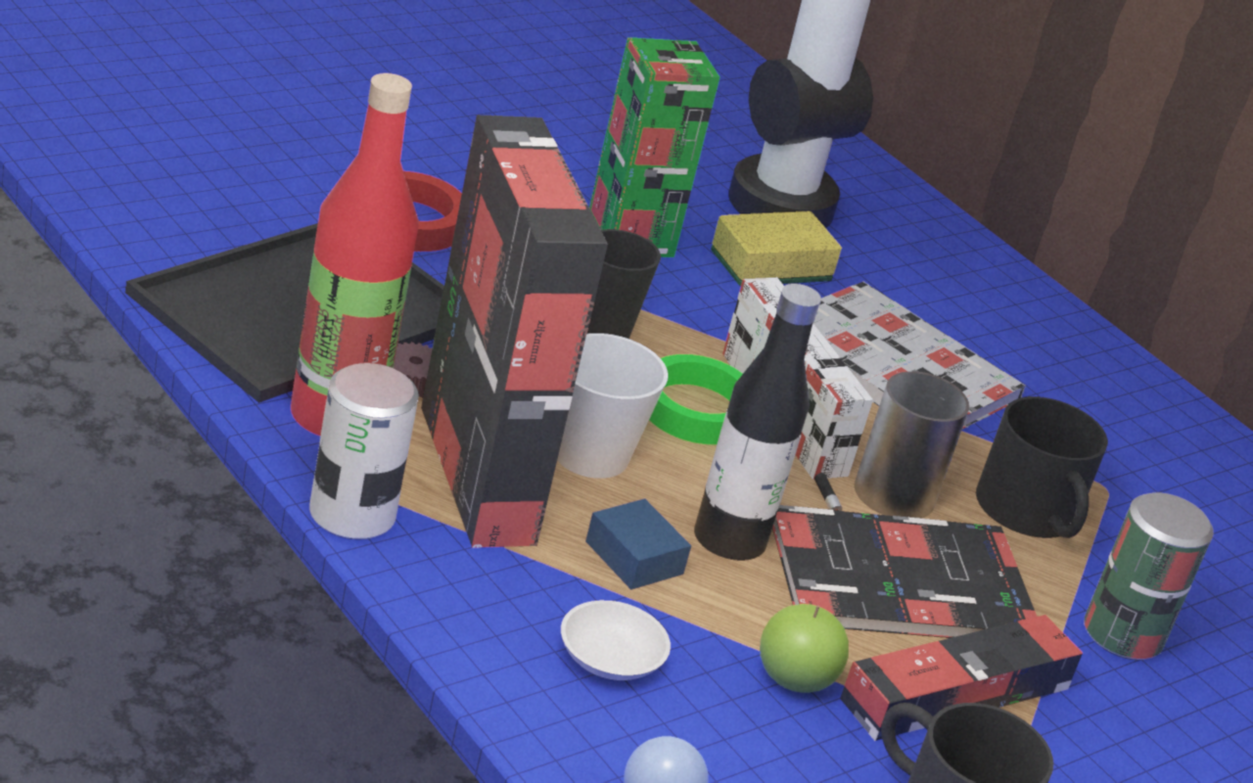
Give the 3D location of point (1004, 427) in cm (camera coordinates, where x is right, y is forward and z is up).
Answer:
(31.4, 187.7, -3.0)

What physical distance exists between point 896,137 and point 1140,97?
1.120 ft

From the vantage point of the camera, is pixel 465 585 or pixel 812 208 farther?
pixel 812 208

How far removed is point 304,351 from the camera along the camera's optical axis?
1781mm

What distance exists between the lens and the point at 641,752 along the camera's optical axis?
150.9 centimetres

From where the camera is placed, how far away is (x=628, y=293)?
1.959m

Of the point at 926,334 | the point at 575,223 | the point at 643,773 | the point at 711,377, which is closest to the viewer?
the point at 643,773

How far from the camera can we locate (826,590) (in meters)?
1.753

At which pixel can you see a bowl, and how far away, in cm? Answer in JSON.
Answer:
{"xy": [615, 639], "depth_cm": 166.7}

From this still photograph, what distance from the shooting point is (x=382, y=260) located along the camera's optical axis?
1717 millimetres

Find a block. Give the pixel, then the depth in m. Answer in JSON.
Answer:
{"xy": [637, 543], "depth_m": 1.724}

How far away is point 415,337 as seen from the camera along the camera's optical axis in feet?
6.339

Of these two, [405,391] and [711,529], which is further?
[711,529]

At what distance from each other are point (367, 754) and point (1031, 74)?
109.4 centimetres

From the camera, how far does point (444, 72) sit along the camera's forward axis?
2374 millimetres

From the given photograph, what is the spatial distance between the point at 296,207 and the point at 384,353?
360mm

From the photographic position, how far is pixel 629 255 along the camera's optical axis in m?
2.003

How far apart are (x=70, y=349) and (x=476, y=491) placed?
63.61 inches

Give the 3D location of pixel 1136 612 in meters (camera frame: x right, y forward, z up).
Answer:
(0.394, 1.753, -0.171)
